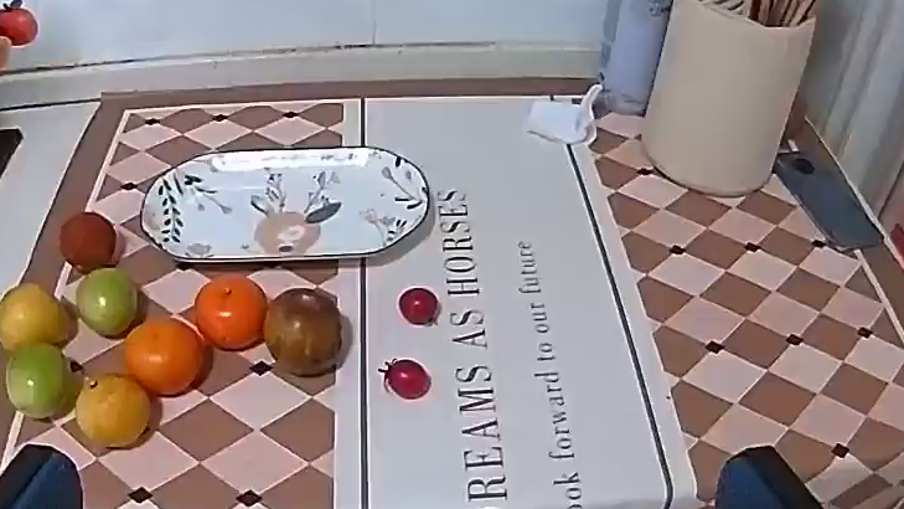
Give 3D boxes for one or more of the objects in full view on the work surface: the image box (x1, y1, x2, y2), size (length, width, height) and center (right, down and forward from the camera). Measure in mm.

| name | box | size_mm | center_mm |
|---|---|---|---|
| yellow fruit | [73, 374, 153, 448] | [57, 37, 51] | [-253, 128, 540] |
| green fruit | [5, 344, 79, 420] | [53, 48, 45] | [-329, 112, 555] |
| orange fruit | [123, 317, 206, 396] | [62, 44, 47] | [-227, 90, 582] |
| brown round fruit | [264, 288, 343, 376] | [55, 46, 55] | [-118, 69, 604] |
| orange fruit | [192, 274, 268, 350] | [58, 45, 46] | [-182, 55, 621] |

